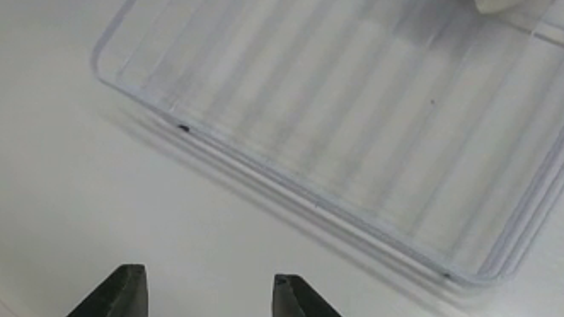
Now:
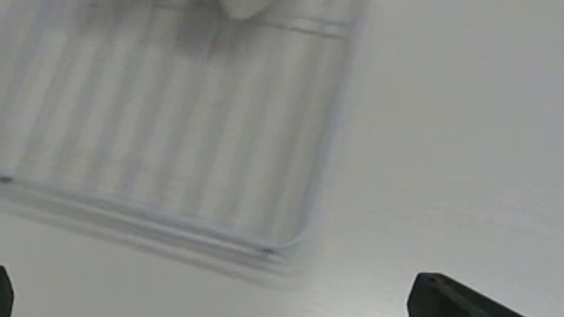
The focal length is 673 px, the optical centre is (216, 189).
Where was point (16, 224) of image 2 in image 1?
[185, 175]
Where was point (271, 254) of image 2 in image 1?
[450, 281]
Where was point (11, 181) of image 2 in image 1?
[189, 131]
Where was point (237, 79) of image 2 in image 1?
[459, 78]
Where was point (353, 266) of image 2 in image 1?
out of view
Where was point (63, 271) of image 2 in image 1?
[221, 237]
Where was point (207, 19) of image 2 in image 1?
[439, 5]
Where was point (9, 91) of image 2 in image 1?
[209, 37]
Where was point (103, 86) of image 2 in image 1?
[308, 53]
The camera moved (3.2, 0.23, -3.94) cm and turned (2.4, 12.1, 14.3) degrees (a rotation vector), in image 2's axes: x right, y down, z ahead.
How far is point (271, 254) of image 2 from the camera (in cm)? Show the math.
Match in image 1: (450, 281)
Lens distortion: small
With the camera's turn undone = (450, 281) rotated by (-2.4, -12.1, -14.3) degrees = (319, 263)
Parallax in x = 319 - 271 = 48 px
Pixels from centre = 319 - 216 = 103 px
Depth = (focal length · move right - pixels from centre · move ahead) / parallax = (673 · 3.2 - 103 · (-3.94)) / 48 = (2153.6 - (-405.82)) / 48 = 2559.42 / 48 = 53.3 cm
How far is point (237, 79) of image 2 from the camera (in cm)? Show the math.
Match in image 1: (459, 78)
Lens distortion: small
With the camera's turn undone = (459, 78) rotated by (-2.4, -12.1, -14.3) degrees = (279, 75)
Parallax in x = 279 - 237 = 42 px
Pixels from centre = 279 - 216 = 63 px
Depth = (focal length · move right - pixels from centre · move ahead) / parallax = (673 · 3.2 - 63 · (-3.94)) / 42 = (2153.6 - (-248.22)) / 42 = 2401.82 / 42 = 57.2 cm
